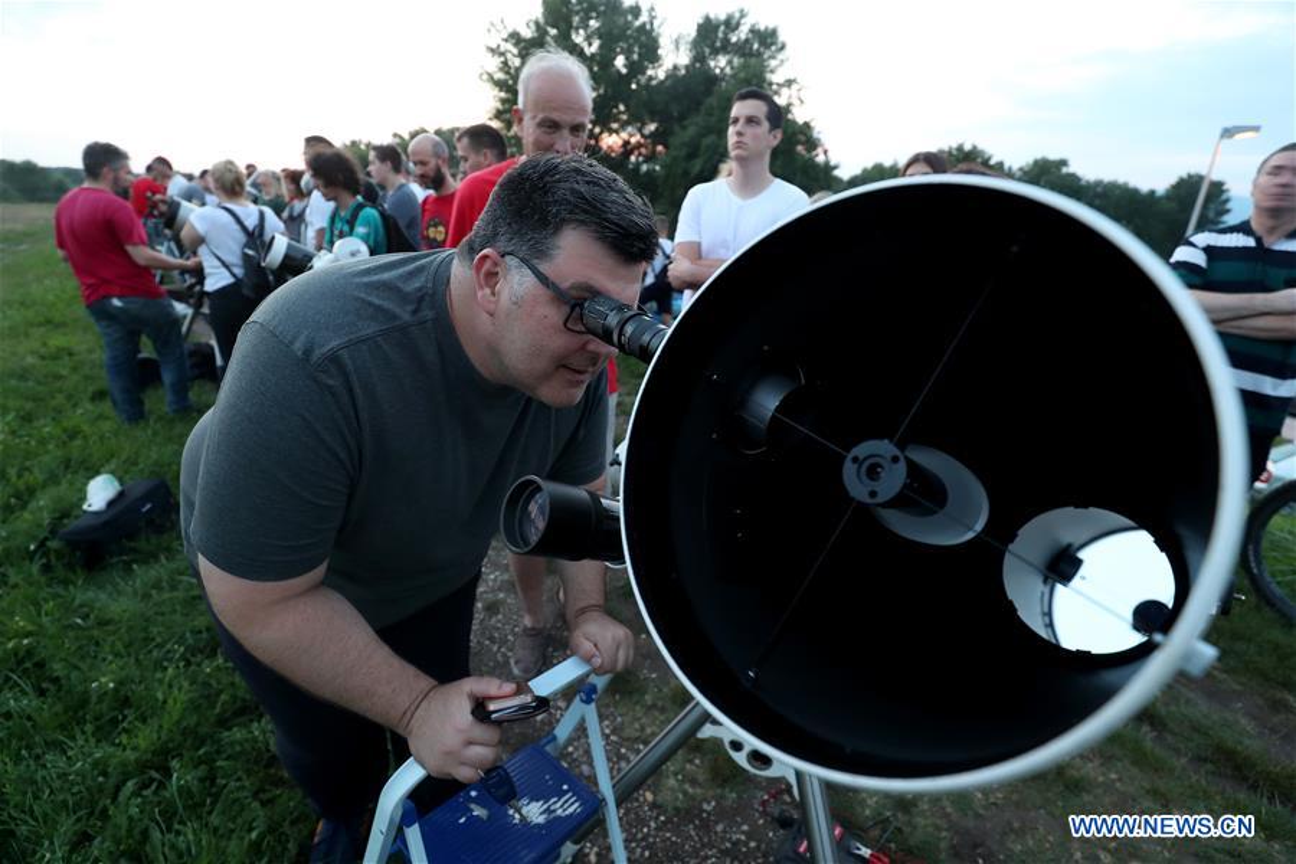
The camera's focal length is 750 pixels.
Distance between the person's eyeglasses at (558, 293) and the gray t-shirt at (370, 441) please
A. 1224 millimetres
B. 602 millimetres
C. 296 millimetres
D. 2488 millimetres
C
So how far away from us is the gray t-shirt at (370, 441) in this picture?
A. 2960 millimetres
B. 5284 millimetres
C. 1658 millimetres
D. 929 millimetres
D
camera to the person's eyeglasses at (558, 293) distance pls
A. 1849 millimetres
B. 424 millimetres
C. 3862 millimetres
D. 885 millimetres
D
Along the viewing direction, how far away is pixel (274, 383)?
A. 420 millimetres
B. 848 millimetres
B
